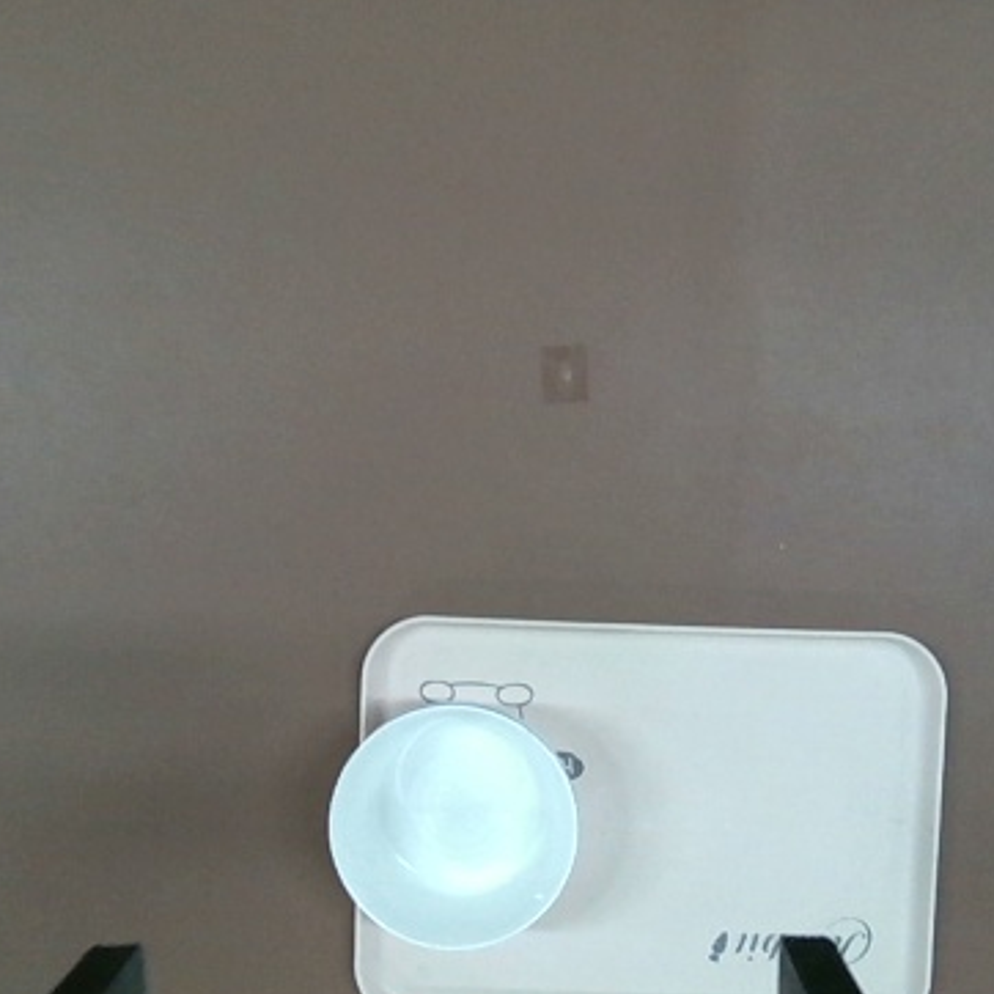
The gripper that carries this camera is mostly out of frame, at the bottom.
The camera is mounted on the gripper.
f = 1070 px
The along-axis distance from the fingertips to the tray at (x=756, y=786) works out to 0.395 meters.
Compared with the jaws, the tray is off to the right.
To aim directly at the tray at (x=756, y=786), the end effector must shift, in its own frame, down.
